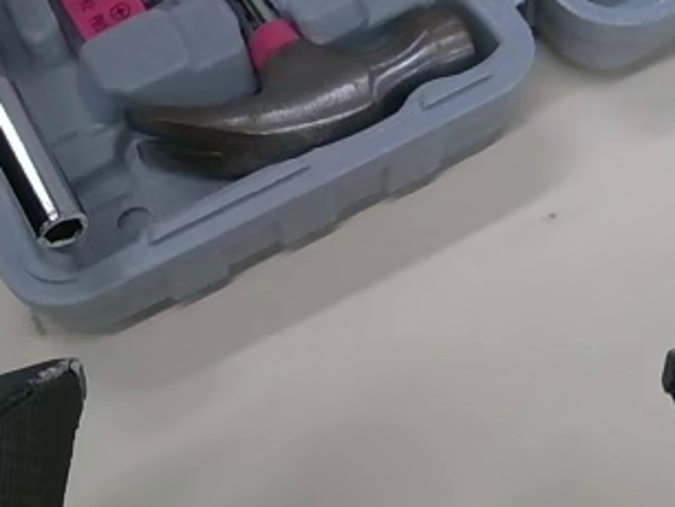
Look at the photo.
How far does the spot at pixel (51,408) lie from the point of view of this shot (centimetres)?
8.9cm
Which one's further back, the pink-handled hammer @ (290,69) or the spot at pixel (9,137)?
the pink-handled hammer @ (290,69)
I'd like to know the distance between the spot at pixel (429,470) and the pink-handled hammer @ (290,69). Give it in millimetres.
91mm
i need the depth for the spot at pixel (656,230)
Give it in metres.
0.182m
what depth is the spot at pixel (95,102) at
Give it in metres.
0.194m
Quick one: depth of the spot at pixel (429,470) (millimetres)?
161mm
